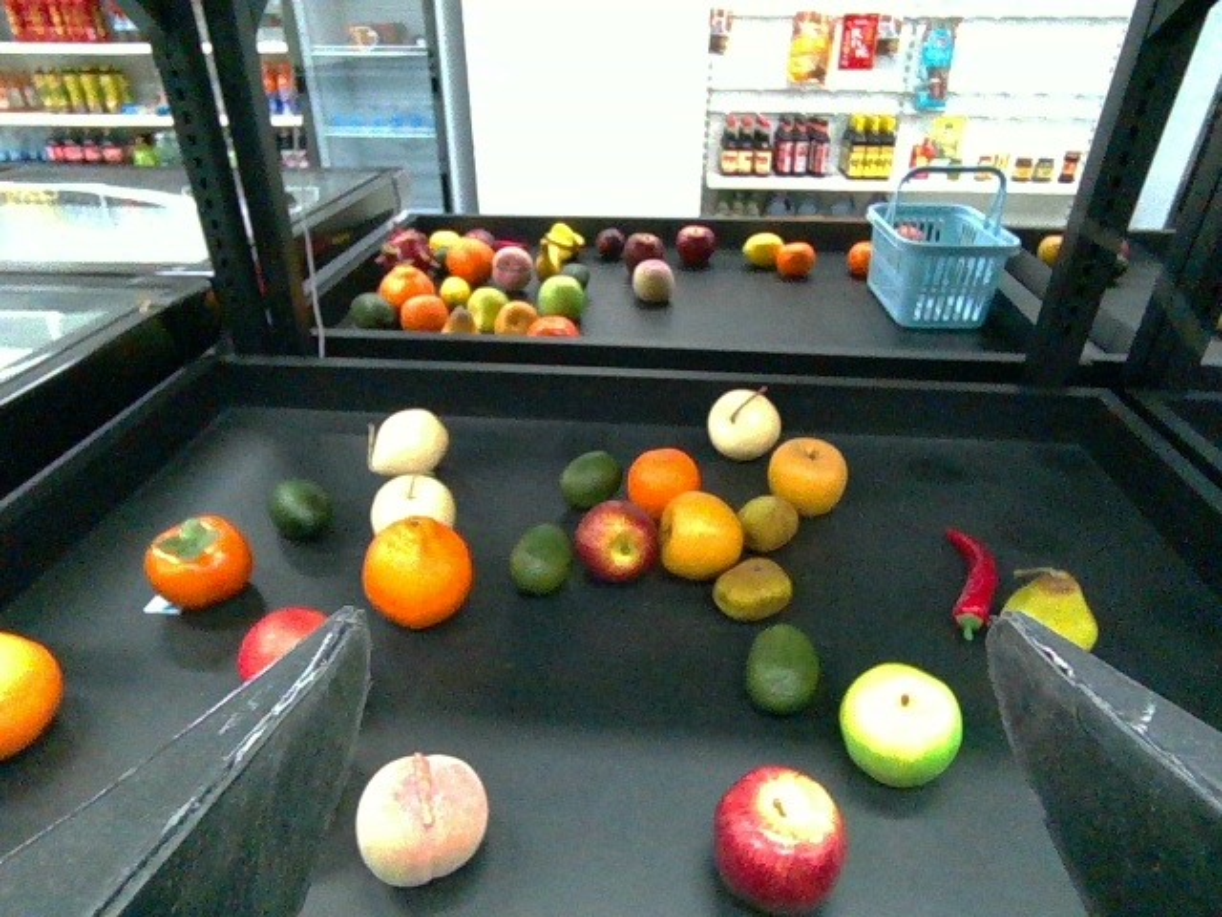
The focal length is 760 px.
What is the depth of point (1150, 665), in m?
0.656
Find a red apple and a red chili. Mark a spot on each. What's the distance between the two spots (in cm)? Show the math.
Red apple: pixel (778, 837), depth ≈ 45.4 cm
Red chili: pixel (972, 575), depth ≈ 73.1 cm
Difference in the image plane ≈ 27.5 cm
Depth difference = 73.1 − 45.4 = 27.7 cm
Straight-line distance = √(difference in the image plane² + depth difference²) = √(27.5² + 27.7²) = 39.0 cm
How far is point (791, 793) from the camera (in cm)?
47.8
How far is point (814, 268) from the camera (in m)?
1.652
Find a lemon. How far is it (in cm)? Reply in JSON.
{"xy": [764, 251], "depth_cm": 164.8}
